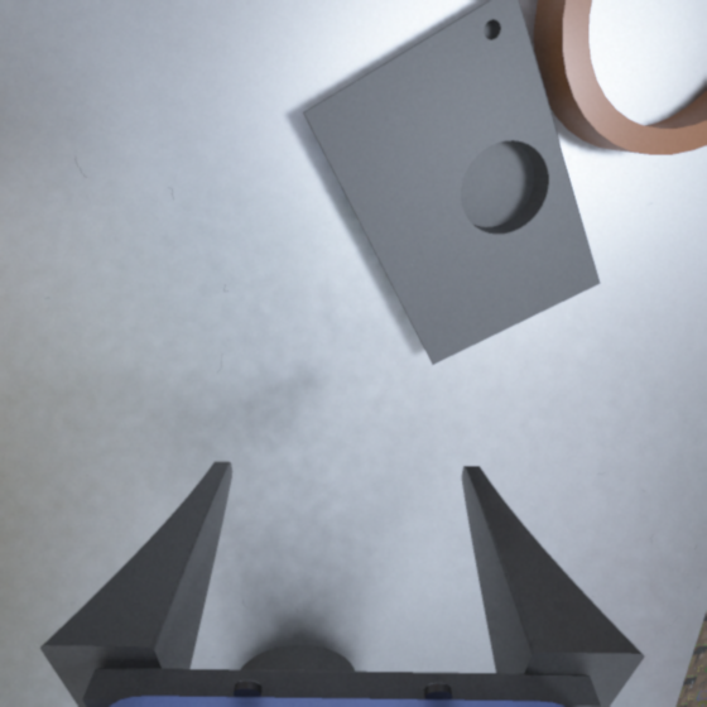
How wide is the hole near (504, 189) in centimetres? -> 3.6 centimeters
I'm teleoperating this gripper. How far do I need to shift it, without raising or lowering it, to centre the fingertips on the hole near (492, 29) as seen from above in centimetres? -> 13.4 centimeters
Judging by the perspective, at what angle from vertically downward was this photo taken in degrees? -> 27 degrees
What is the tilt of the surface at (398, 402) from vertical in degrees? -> 90 degrees
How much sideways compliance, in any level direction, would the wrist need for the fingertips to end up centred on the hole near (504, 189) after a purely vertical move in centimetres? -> 9.7 centimeters
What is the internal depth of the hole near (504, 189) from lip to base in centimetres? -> 1.4 centimeters
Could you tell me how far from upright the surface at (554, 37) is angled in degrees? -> 0 degrees
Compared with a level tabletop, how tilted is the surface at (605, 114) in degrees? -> 0 degrees
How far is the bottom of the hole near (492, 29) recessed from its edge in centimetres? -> 0.7 centimeters
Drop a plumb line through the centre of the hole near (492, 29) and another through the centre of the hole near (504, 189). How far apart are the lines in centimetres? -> 5.4 centimeters
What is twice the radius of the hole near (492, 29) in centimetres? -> 0.6 centimeters
